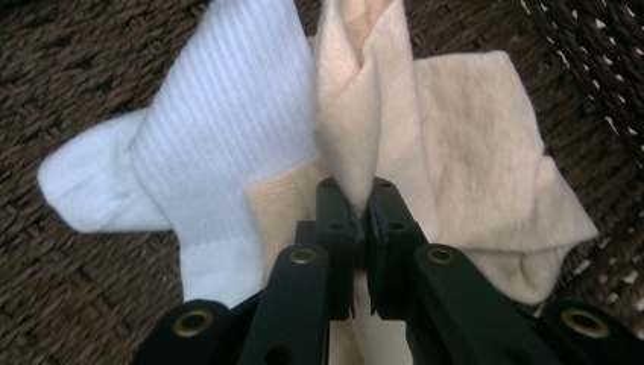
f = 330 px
closer one (the white ribbed sock located at (189, 137), the beige sock located at (470, 152)) = white ribbed sock
the beige sock located at (470, 152) / pixel (252, 288) distance (cm) = 10
camera depth of pixel (252, 288) (cm) = 12
pixel (462, 187) depth value (cm) = 14
pixel (470, 168) compared to pixel (591, 158), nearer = pixel (470, 168)
